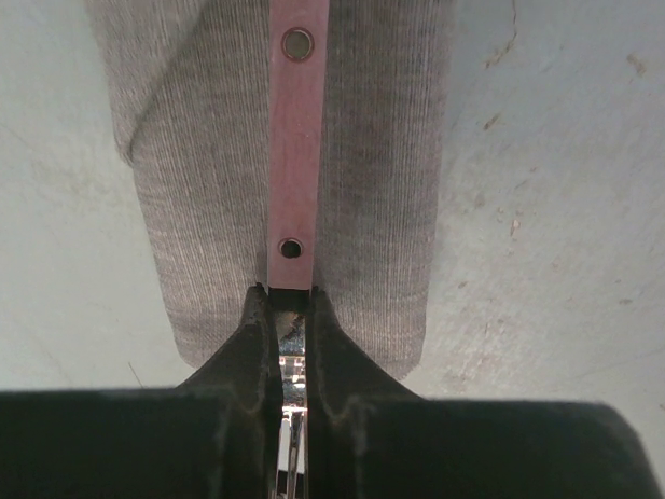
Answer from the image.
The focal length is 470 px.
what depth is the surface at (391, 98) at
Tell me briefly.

11.5 centimetres from the camera.

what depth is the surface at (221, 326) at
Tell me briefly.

15.8 centimetres from the camera.

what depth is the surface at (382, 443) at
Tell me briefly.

3.2 centimetres from the camera.

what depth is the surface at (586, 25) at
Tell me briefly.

12.1 centimetres from the camera.

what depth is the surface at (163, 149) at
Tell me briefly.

12.6 centimetres from the camera.

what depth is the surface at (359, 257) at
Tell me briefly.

13.9 centimetres from the camera.

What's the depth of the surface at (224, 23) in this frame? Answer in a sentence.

It's roughly 10.6 centimetres from the lens.

